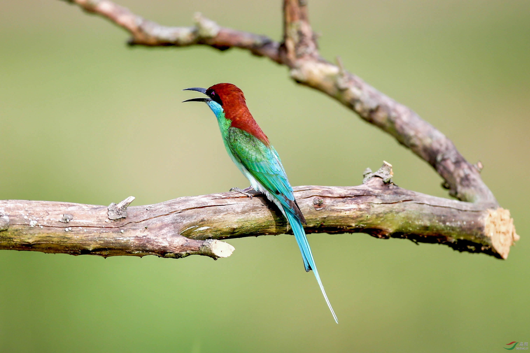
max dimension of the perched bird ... 26 cm.
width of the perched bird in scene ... 6 cm.
